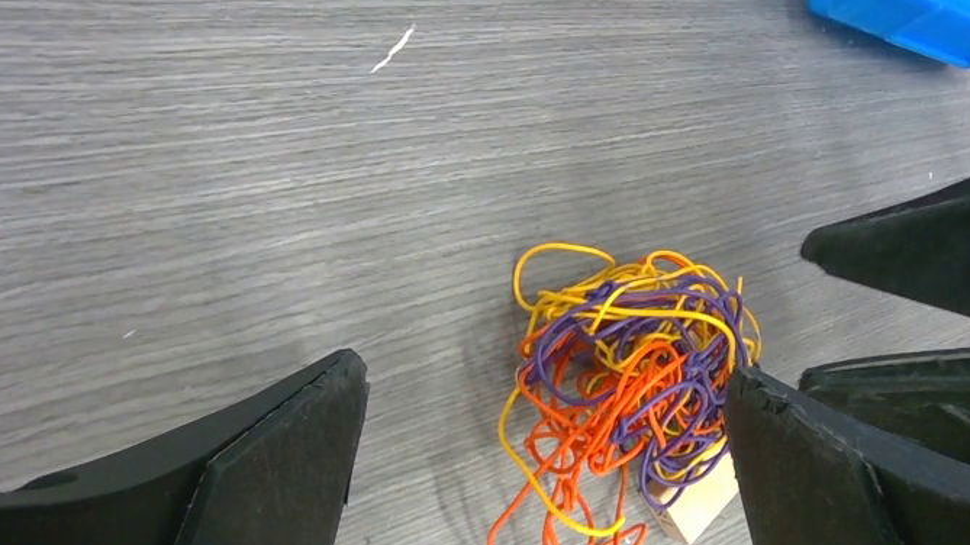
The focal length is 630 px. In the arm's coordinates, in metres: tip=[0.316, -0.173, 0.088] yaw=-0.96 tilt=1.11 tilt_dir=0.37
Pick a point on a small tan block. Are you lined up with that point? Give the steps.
Small tan block: at (686, 519)
Spot straight below the gripper: (447, 389)
Error right in the picture ≈ 0.092 m
Error up in the picture ≈ -0.048 m
Picture right, in the arm's axes = (cos(yaw), sin(yaw)) = (cos(-0.96), sin(-0.96)) = (0.574, -0.819)
Picture up, in the arm's axes = (-sin(yaw), cos(yaw)) = (0.819, 0.574)
Move = error right × picture right + error up × picture up = 0.092 × (0.574, -0.819) + (-0.048) × (0.819, 0.574) = (0.013, -0.103) m
Goal = tip + move = (0.316, -0.173) + (0.013, -0.103) = (0.329, -0.276) m
Length of the move = √(0.013² + (-0.103)²) = 0.104 m
Lined up (within 0.02 m)? 0.104 ≥ 0.02, so no
